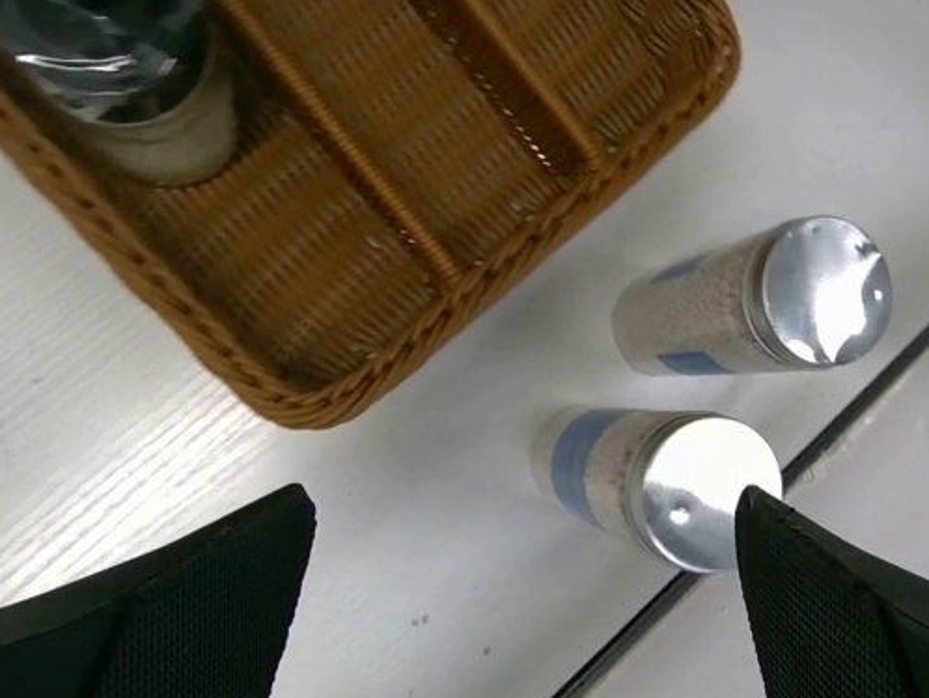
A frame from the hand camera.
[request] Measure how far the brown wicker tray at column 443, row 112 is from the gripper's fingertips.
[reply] Close to 28 cm.
